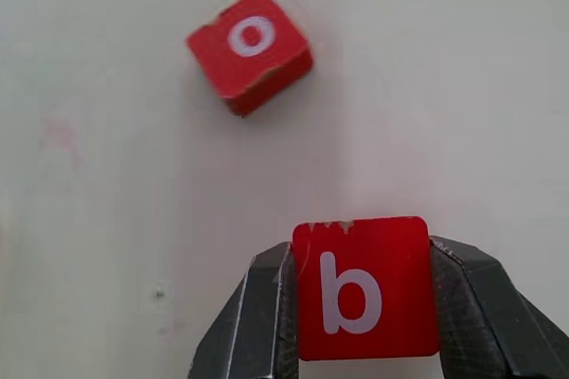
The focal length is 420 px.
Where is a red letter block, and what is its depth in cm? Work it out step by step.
Location: (251, 51)
Edge pixels: (211, 80), (291, 23)
Size in the image = sqrt((291 - 211)^2 + (80 - 23)^2) = 98 px
Real size ≈ 2.9 cm
Depth = focal length * real size / size in the image = 420 * 2.9 / 98 = 12.4 cm
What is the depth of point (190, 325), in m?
0.119
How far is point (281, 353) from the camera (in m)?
0.065
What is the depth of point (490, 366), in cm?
6.2
